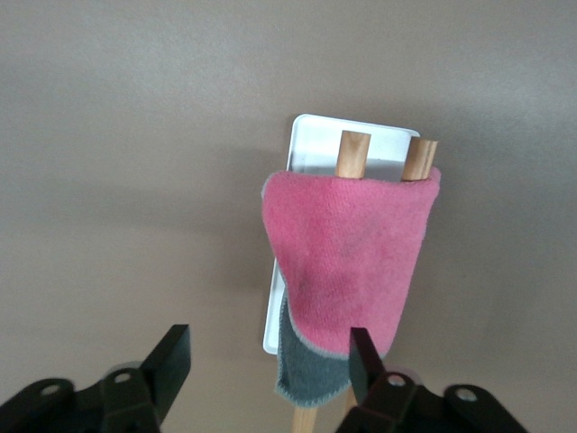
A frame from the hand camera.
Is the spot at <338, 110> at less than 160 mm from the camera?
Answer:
Nope
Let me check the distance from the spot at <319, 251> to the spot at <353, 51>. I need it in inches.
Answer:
The estimated distance from the spot at <353, 51> to the spot at <319, 251> is 7 in.
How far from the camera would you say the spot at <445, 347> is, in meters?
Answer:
The spot at <445, 347> lies at roughly 0.36 m from the camera.
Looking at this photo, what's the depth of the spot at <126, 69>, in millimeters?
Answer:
The depth of the spot at <126, 69> is 285 mm.
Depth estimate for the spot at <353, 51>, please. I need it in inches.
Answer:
From the lens, the spot at <353, 51> is about 11 in away.
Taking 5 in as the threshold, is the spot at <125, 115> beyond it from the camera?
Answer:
Yep
